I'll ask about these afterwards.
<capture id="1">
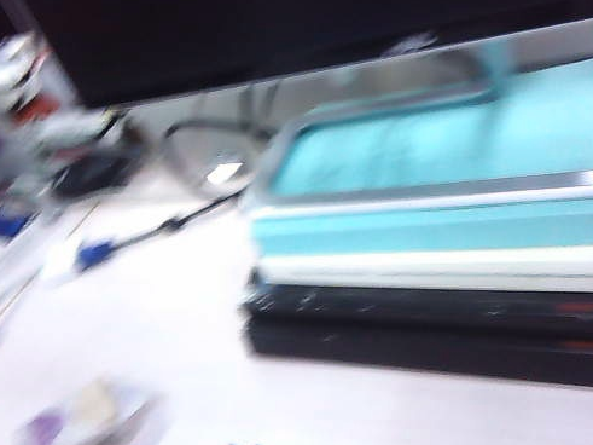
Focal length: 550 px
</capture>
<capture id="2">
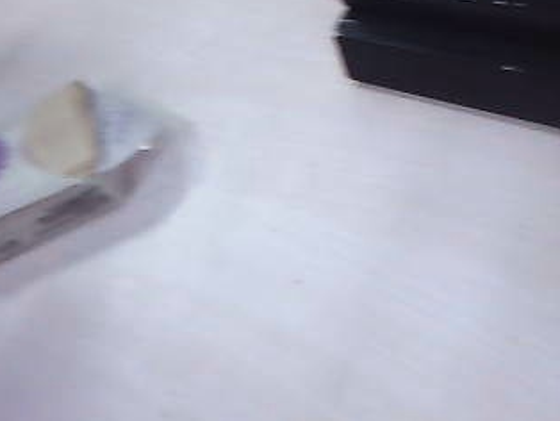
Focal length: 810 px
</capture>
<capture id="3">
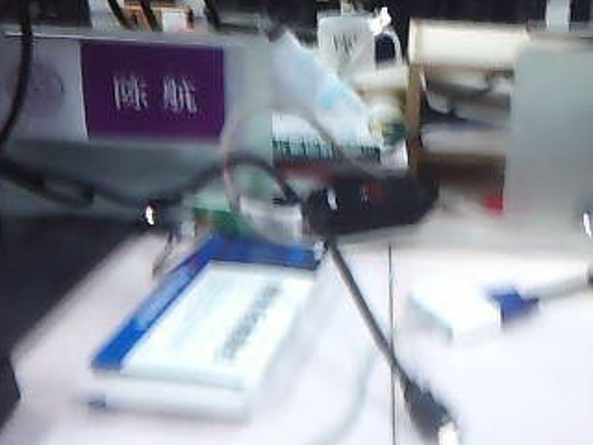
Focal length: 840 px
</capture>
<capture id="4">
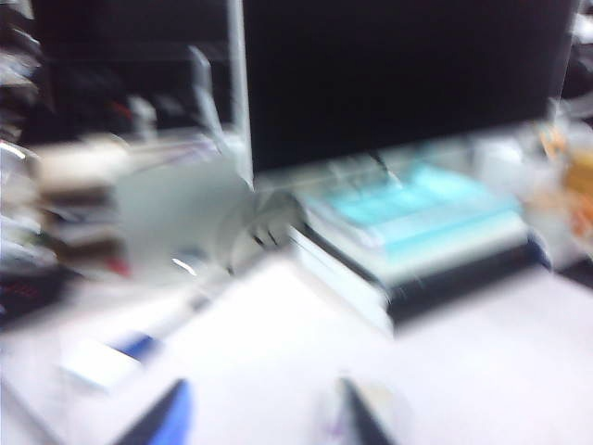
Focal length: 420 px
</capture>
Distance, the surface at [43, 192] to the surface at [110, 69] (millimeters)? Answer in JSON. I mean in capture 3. {"answer_mm": 113}
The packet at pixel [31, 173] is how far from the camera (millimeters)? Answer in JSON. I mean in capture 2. {"answer_mm": 333}
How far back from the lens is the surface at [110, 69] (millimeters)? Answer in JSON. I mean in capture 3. {"answer_mm": 670}
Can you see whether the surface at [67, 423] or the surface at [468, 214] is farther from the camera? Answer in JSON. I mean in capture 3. {"answer": "surface at [468, 214]"}
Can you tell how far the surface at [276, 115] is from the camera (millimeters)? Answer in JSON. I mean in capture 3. {"answer_mm": 760}
